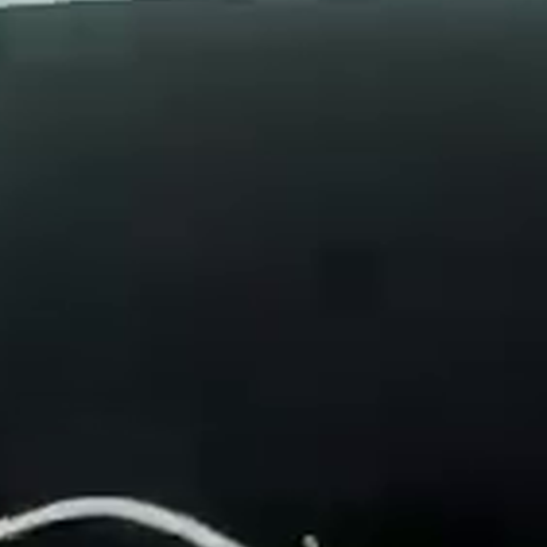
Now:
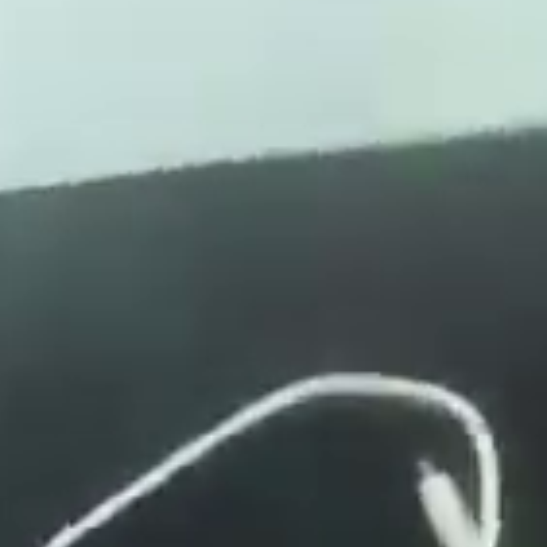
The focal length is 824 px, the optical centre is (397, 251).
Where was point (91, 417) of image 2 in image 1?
[475, 195]
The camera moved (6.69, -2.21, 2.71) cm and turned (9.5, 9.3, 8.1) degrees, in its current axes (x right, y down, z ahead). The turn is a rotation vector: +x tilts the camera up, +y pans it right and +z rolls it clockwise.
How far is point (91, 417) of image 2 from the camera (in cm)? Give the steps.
In image 1: (475, 195)
Lens distortion: too large to triangulate
Depth by eye ≈ 20.8 cm
